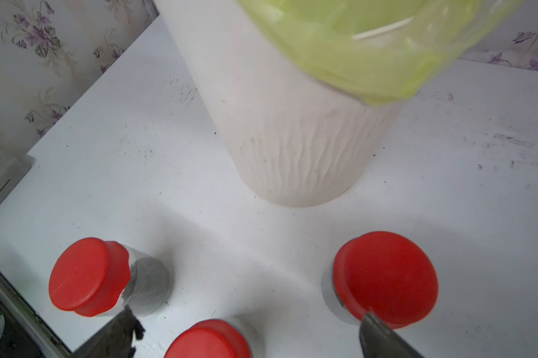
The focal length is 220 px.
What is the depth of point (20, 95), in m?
0.513
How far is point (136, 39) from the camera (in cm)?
63.5
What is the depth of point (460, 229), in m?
0.292
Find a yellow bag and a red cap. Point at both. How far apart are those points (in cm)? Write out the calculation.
Yellow bag: at (373, 47), depth: about 10.1 cm
Red cap: at (92, 271), depth: about 21.3 cm
Offset in the image plane: about 24.1 cm
Depth offset = 21.3 - 10.1 = 11.2 cm
Distance = sqrt(offset in the image plane^2 + depth offset^2) = sqrt(24.1^2 + 11.2^2) = 26.6 cm
